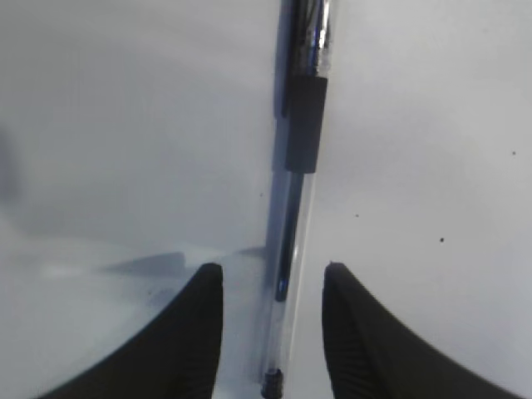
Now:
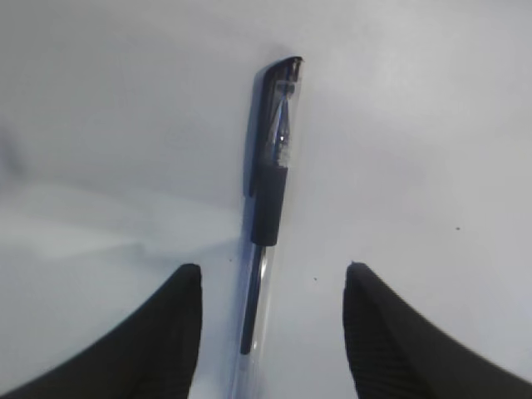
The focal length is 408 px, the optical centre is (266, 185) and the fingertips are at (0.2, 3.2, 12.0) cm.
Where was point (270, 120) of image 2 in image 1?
[307, 17]
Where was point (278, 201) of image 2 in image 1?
[317, 119]
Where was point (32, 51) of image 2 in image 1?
out of view
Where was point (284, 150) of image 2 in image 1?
[324, 57]
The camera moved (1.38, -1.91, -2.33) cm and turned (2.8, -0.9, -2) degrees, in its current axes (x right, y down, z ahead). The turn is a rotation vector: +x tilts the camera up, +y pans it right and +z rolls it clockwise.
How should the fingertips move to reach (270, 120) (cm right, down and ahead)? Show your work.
In image 1: (307, 17)
Lens distortion: small
Without the rotation = (307, 17) rotated by (-2.8, 0.9, 2) degrees = (318, 41)
Shift in y = 41 - 120 = -79 px
Pixels from centre = 41 - 185 = -144 px
Depth = (focal length * move down - pixels from centre * move ahead) / shift = (408 * (-1.91) - (-144) * (-2.33)) / (-79) = (-779.28 - 335.52) / (-79) = -1114.8 / (-79) = 14.1 cm
Right of the camera = (x - centre x) * depth / focal length = (270 - 266) * 14.1 / 408 = 0.1 cm
Down from the camera = (y - centre y) * depth / focal length = (120 - 185) * 14.1 / 408 = -2.2 cm
Offset = (right, down, depth) - fingertips = (0.1, -2.2, 14.1) - (0.2, 3.2, 12.0) = (-0.1, -5.4, 2.1) cm
Between the fingers? no
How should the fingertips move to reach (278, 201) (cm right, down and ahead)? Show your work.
In image 1: (317, 119)
Lens distortion: small
Without the rotation = (317, 119) rotated by (-2.8, 0.9, 2) degrees = (325, 141)
Shift in y = 141 - 201 = -60 px
Pixels from centre = 141 - 185 = -44 px
Depth = (focal length * move down - pixels from centre * move ahead) / shift = (408 * (-1.91) - (-44) * (-2.33)) / (-60) = (-779.28 - 102.52) / (-60) = -881.8 / (-60) = 14.7 cm
Right of the camera = (x - centre x) * depth / focal length = (278 - 266) * 14.7 / 408 = 0.4 cm
Down from the camera = (y - centre y) * depth / focal length = (201 - 185) * 14.7 / 408 = 0.6 cm
Offset = (right, down, depth) - fingertips = (0.4, 0.6, 14.7) - (0.2, 3.2, 12.0) = (0.2, -2.6, 2.7) cm
Between the fingers? no
